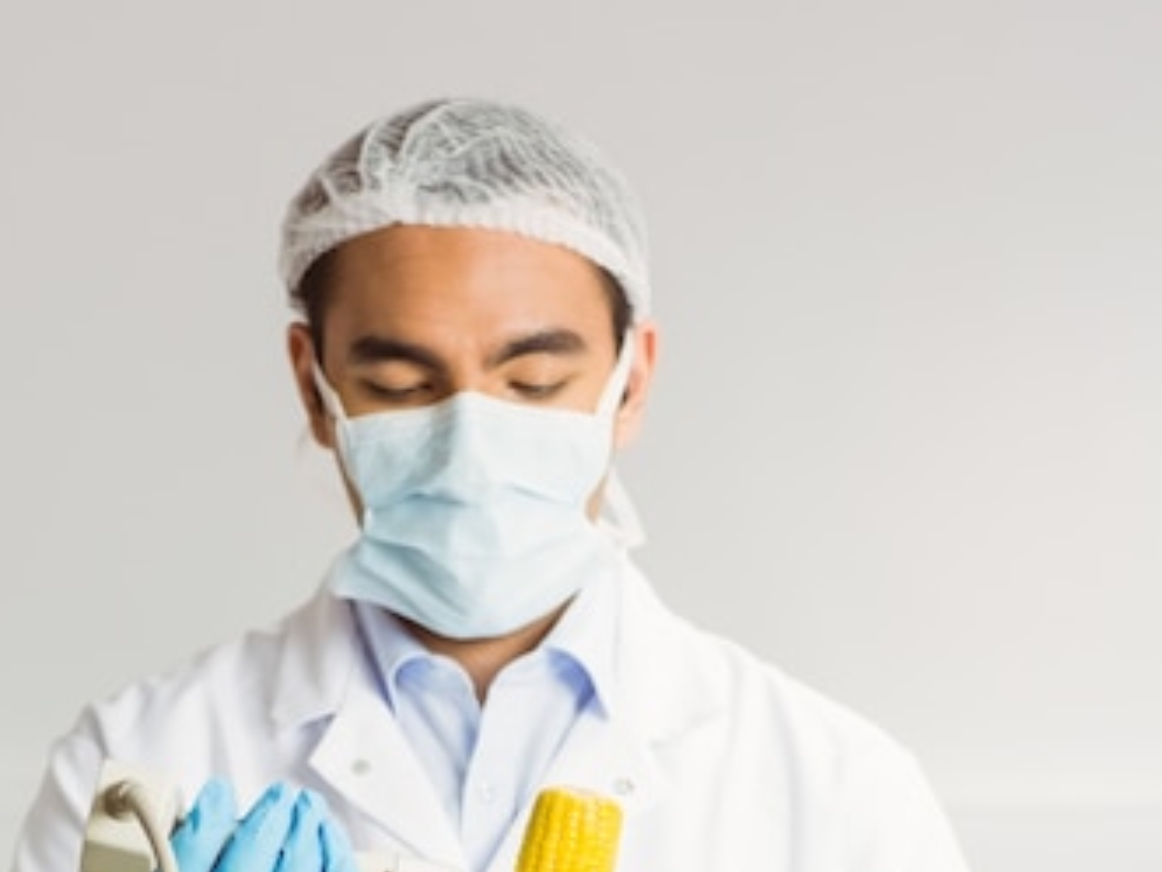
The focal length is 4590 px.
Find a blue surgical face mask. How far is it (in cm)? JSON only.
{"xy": [474, 506], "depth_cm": 231.8}
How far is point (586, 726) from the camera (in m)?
2.369
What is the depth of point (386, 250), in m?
2.346
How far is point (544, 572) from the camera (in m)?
2.384
